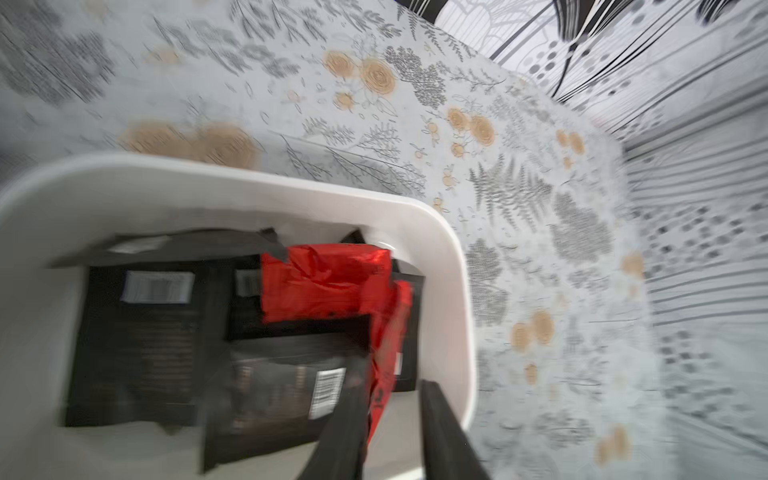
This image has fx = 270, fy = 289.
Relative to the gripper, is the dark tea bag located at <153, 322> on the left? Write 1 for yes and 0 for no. 1
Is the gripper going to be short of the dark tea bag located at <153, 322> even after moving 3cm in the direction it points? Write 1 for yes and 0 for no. 1
